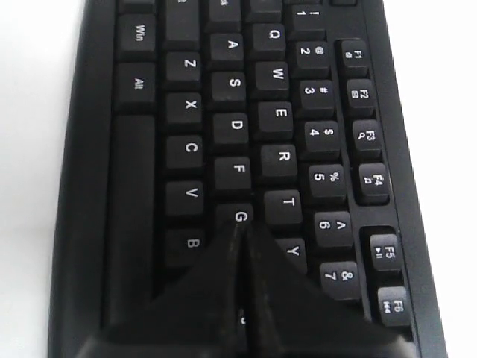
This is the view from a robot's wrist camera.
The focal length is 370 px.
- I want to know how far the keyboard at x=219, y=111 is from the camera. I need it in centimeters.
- approximately 15.4 cm
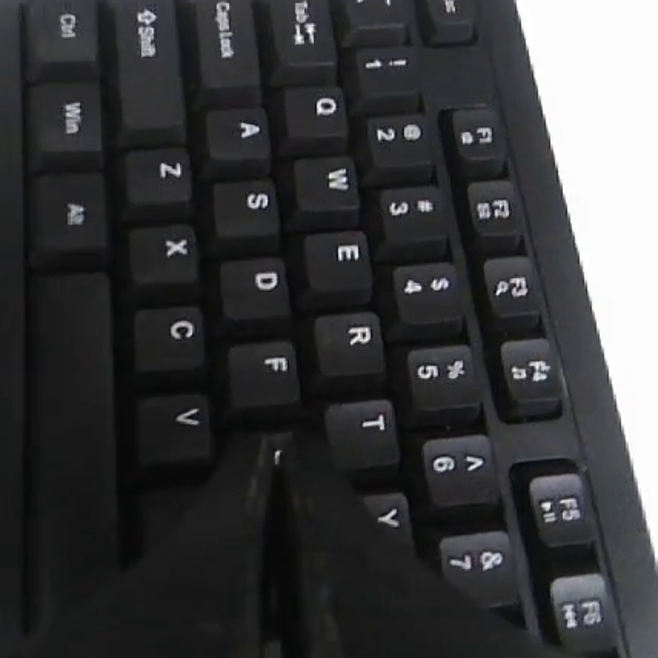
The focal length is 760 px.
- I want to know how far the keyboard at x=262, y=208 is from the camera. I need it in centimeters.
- approximately 17.0 cm
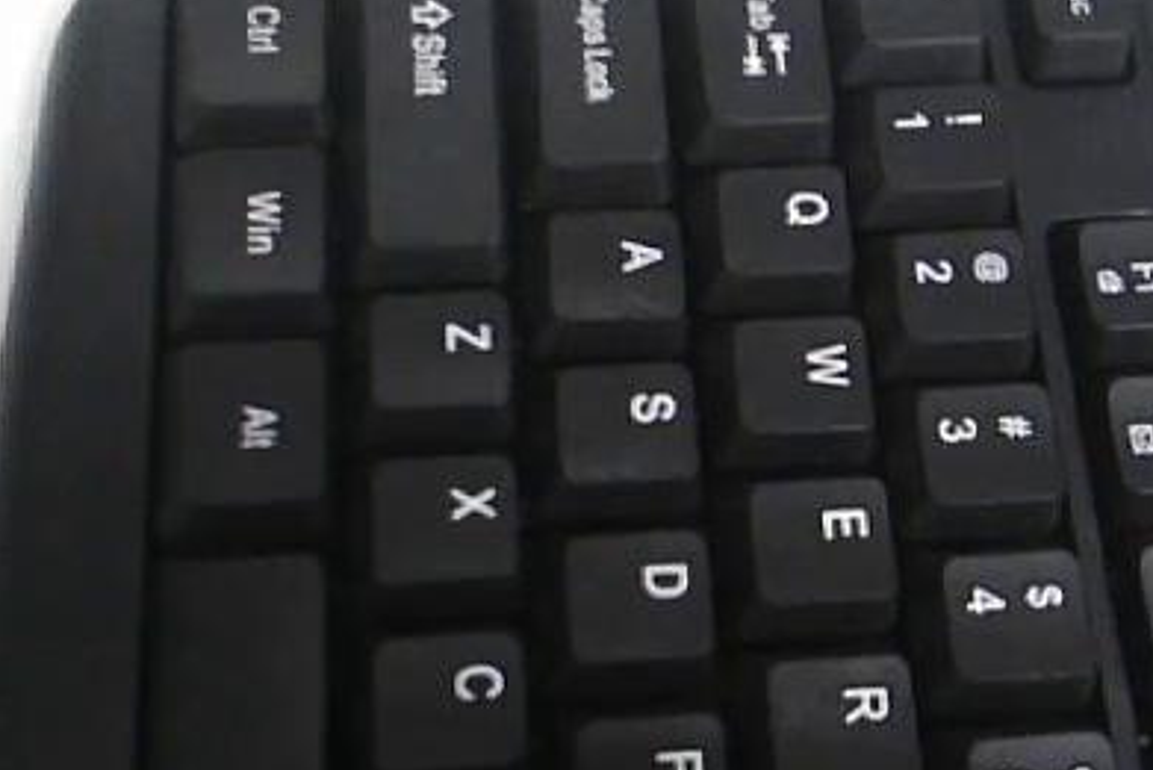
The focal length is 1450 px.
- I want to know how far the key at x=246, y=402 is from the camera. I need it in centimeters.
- approximately 15.0 cm
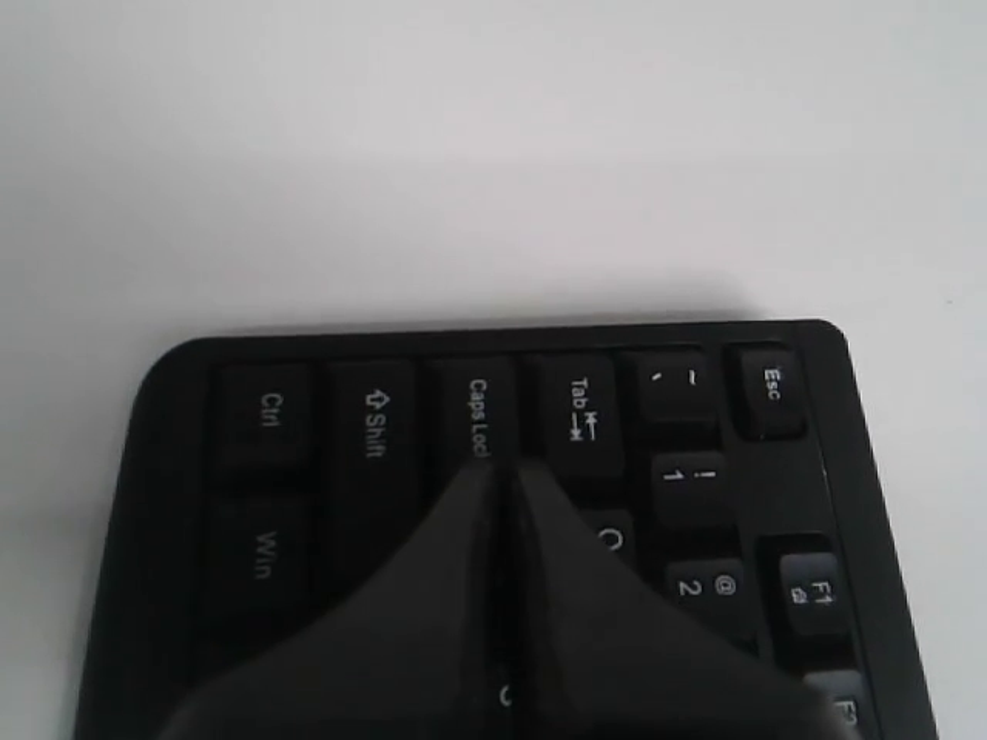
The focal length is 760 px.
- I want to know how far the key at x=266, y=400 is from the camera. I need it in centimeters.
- approximately 13.8 cm
